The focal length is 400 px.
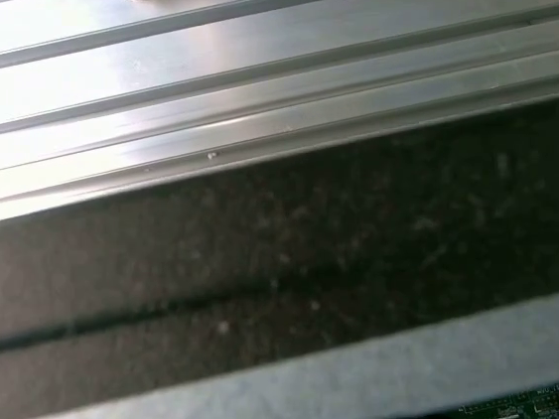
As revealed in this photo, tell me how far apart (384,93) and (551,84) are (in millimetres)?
91

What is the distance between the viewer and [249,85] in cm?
21.0

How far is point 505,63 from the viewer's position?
0.214 meters

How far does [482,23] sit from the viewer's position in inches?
8.52

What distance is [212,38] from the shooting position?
0.693 ft

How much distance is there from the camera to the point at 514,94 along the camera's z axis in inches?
8.40

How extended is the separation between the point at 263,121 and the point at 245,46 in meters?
0.043

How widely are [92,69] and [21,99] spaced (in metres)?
0.041

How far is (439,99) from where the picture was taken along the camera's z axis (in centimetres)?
21.0

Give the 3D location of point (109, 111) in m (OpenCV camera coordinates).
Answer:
(-0.090, -0.052, 0.206)

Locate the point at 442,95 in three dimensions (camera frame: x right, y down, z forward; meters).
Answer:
(0.086, -0.060, 0.211)

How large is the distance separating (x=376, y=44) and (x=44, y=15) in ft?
0.603

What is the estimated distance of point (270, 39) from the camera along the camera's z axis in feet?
0.695

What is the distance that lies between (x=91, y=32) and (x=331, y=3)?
0.132 metres

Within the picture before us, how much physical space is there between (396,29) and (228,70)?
9.4cm

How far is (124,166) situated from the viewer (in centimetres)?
20.3

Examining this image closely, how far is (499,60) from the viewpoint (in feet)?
0.704

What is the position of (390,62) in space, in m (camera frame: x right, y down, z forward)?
(0.060, -0.079, 0.212)
